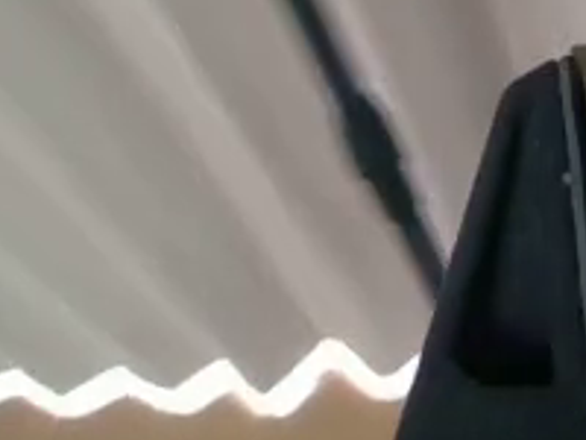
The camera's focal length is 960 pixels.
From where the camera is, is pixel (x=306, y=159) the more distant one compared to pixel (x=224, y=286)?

No.

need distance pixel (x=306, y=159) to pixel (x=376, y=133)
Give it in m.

0.52 metres.

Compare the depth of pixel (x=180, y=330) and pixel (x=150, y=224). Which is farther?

Pixel (x=180, y=330).

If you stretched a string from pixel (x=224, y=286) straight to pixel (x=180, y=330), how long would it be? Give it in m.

0.16 metres.

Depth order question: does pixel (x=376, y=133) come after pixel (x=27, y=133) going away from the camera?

No.

